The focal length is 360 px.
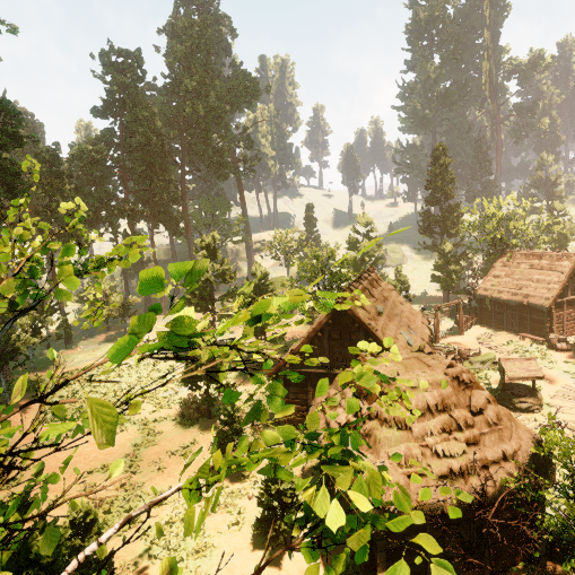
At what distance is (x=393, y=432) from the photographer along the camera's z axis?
11.8m

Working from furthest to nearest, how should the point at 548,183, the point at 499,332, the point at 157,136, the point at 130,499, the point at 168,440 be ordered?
the point at 548,183 → the point at 157,136 → the point at 499,332 → the point at 168,440 → the point at 130,499

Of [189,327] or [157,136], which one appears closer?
[189,327]

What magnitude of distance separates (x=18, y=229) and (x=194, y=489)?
490 centimetres

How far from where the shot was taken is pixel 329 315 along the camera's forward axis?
19.8 m

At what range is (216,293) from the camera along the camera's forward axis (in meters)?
62.8

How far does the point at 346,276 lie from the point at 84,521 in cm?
2528

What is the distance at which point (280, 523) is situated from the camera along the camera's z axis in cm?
1412

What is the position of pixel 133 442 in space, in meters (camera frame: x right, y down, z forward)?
(-9.04, 9.10, 22.91)

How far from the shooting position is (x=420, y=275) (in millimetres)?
72993

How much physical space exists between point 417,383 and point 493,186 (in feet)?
257

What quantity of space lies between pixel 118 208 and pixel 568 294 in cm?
5116

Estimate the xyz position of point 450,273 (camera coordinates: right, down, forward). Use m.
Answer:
(20.39, -1.78, 43.82)

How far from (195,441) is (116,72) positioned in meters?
50.9

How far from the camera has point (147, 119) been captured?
168 ft

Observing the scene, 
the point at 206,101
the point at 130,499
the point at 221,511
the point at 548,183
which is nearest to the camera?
the point at 221,511

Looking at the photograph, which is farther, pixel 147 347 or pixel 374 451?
pixel 374 451

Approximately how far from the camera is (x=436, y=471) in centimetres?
1119

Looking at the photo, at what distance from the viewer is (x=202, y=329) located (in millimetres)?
3353

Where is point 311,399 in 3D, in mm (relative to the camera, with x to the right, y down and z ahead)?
(1438, 6331, 21190)

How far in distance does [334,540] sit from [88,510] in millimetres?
12005

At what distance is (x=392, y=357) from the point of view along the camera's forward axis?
552cm

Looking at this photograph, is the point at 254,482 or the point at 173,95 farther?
the point at 173,95
